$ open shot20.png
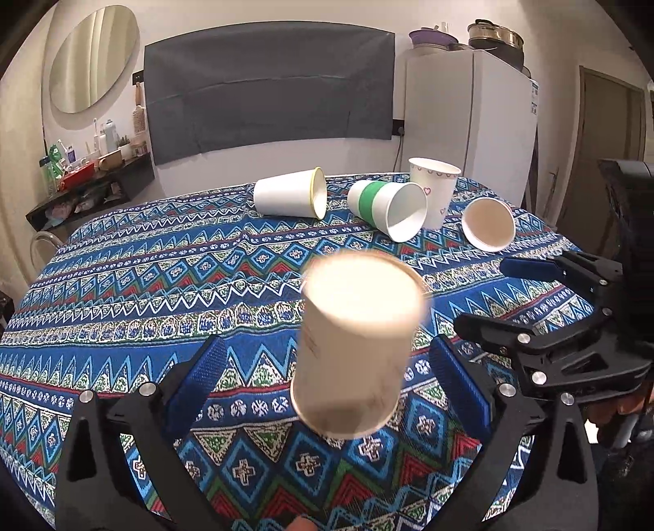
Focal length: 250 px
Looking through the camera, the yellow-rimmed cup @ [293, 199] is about 0.31 m away.
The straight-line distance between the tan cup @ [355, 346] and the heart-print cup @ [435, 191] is 0.27 m.
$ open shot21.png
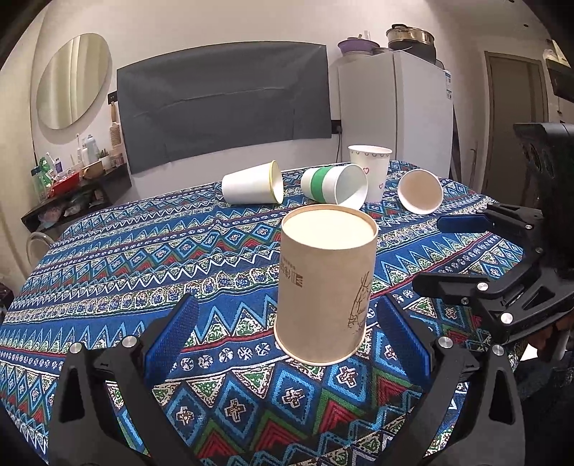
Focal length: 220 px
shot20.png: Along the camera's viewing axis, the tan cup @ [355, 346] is 0.09 m out.
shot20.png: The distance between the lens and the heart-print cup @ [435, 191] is 0.29 m.
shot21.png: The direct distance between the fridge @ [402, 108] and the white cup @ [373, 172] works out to 0.71 m.
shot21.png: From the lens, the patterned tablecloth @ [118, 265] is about 0.23 m away.
